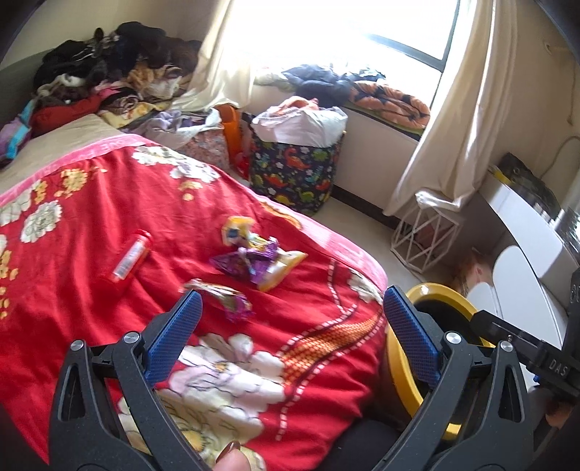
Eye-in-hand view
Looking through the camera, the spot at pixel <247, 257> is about 10 in away.
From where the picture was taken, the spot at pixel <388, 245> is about 52 in away.
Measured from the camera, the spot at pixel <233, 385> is 6 in away.
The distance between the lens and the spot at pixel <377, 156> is 52 in.
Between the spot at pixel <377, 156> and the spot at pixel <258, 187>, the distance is 31 in.
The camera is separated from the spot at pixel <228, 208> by 14 in.
